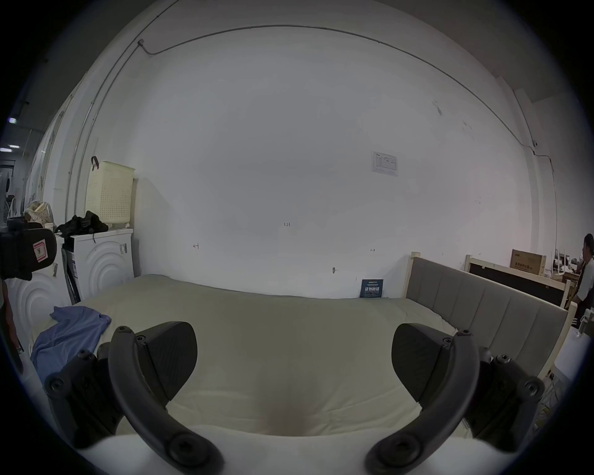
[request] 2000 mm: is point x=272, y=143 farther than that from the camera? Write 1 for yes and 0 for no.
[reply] 0
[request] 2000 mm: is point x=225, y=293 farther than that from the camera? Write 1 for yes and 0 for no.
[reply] 0
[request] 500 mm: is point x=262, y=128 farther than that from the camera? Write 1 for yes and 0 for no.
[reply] 1
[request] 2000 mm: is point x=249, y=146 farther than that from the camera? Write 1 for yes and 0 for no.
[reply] 0
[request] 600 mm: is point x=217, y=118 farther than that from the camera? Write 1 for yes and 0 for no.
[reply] 1
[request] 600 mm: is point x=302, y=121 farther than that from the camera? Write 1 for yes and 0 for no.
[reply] 1
